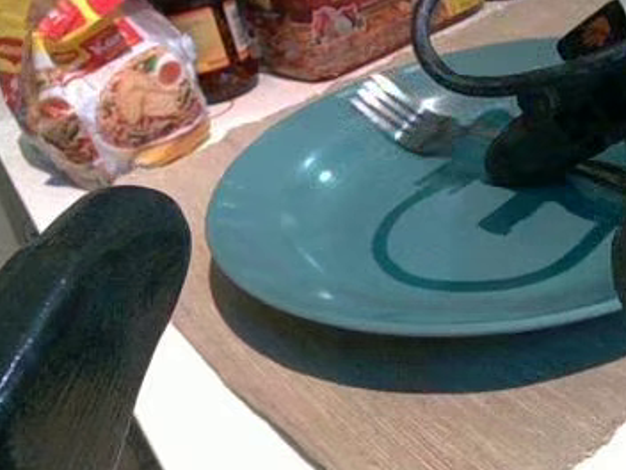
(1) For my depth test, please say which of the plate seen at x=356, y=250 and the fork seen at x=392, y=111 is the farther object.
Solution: The fork.
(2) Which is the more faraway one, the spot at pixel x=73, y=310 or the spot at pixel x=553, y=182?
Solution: The spot at pixel x=553, y=182.
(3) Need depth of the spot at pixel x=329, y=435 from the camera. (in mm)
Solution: 219 millimetres.
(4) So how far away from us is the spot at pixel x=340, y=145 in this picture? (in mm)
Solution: 350 millimetres.
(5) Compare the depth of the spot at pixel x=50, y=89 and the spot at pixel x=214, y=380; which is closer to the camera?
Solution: The spot at pixel x=214, y=380.
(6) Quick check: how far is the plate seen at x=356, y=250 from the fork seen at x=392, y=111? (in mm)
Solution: 95 millimetres.
